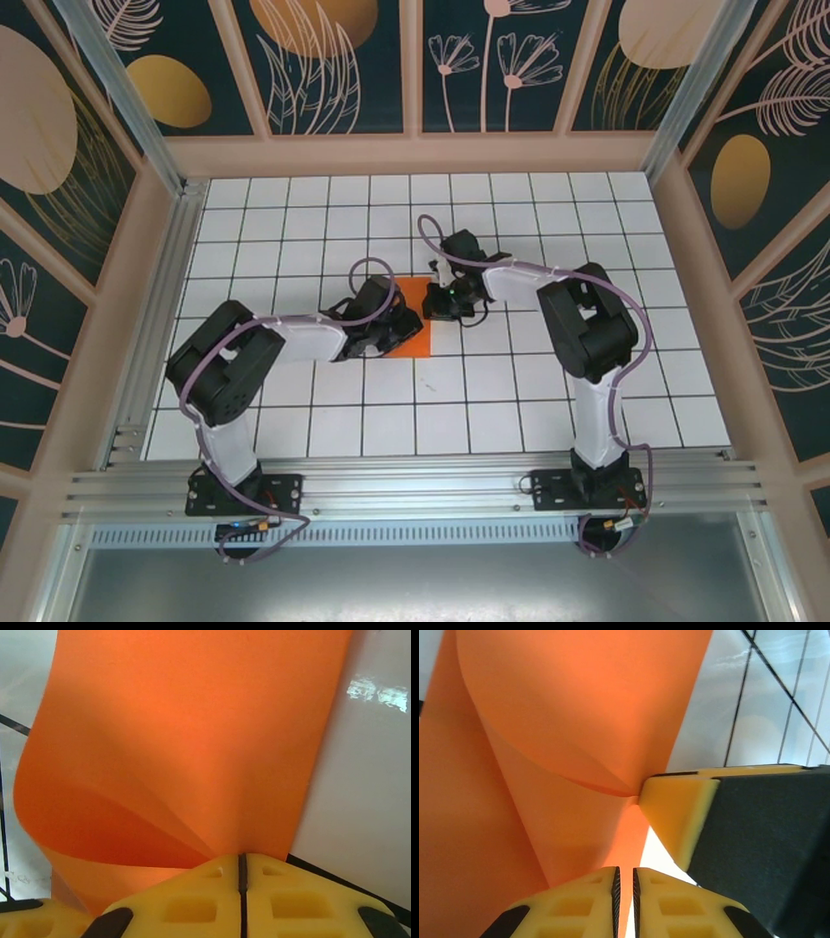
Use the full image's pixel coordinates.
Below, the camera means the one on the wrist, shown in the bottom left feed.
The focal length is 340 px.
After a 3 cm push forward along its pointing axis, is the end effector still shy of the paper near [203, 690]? no
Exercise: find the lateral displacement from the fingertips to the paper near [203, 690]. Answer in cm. left by 1.0 cm
